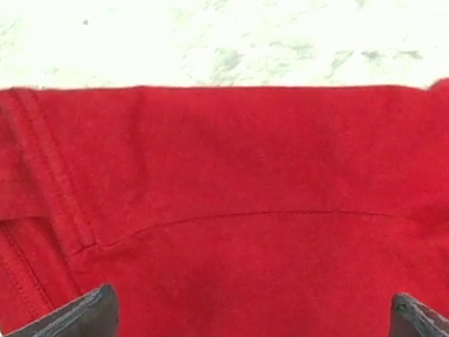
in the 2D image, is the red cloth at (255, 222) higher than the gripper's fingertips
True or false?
true

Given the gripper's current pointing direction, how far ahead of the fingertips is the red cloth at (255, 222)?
about 10.7 cm

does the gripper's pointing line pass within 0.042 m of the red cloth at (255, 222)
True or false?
false

